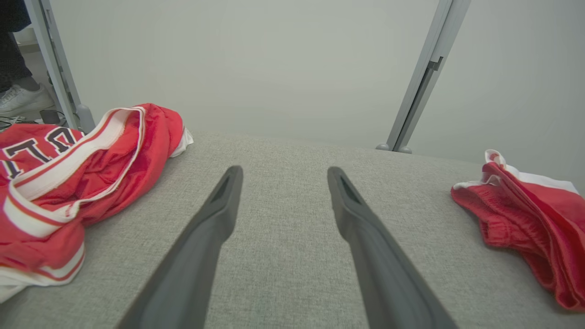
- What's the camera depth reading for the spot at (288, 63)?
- Roughly 58.6 centimetres from the viewpoint.
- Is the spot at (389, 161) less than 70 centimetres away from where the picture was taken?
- yes
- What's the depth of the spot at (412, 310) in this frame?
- Around 5.2 centimetres.
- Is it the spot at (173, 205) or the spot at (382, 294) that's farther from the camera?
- That would be the spot at (173, 205).
